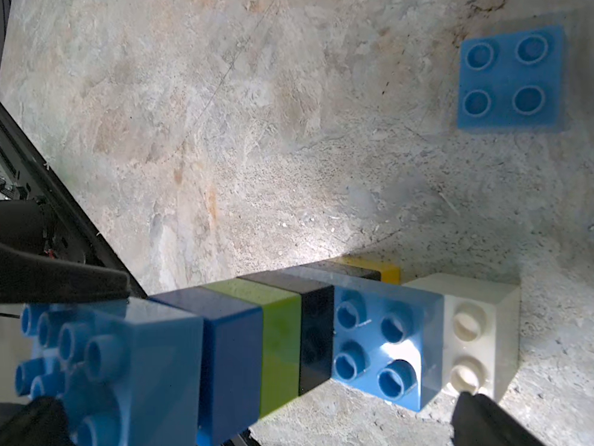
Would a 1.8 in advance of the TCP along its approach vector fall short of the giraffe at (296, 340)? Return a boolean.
False
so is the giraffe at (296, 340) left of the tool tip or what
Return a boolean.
False
